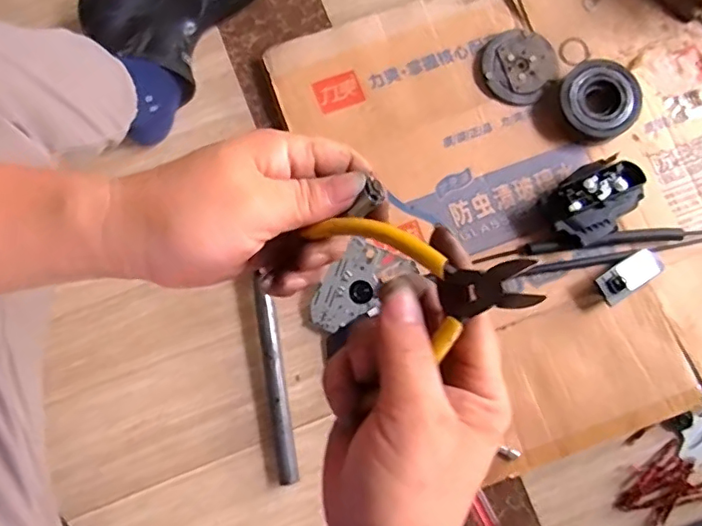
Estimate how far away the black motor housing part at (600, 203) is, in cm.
71.3
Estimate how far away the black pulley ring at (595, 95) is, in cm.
75.1
